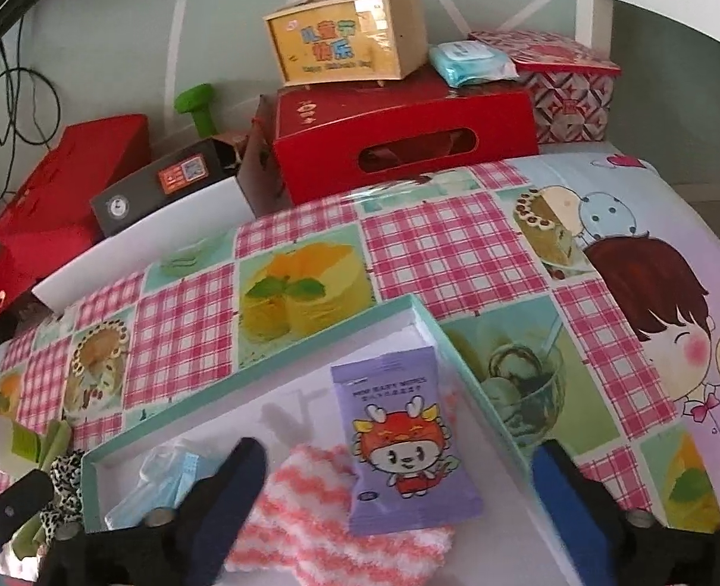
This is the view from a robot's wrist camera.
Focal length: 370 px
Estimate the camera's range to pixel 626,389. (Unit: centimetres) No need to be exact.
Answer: It's 18 centimetres away.
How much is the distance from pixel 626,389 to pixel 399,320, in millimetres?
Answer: Approximately 160 millimetres.
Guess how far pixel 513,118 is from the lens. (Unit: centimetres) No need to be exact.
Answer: Roughly 41 centimetres.
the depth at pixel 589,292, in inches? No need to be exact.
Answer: Around 9 inches.
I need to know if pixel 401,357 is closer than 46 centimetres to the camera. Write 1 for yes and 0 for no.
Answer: 1
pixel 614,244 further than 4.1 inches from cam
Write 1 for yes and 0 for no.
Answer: 1
